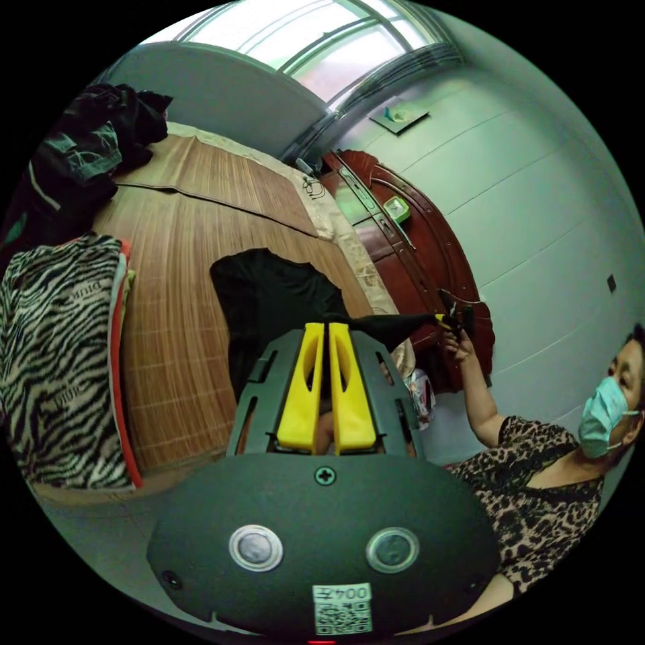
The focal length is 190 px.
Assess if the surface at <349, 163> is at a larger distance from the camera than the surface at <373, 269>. yes
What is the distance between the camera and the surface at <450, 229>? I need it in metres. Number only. 1.14
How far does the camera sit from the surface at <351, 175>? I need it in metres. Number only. 1.44
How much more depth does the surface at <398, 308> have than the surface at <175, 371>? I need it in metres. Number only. 0.91
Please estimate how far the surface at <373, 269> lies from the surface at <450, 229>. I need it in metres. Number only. 0.72
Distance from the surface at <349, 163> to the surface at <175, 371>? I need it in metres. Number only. 2.24
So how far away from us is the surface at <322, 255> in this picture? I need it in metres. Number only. 1.00
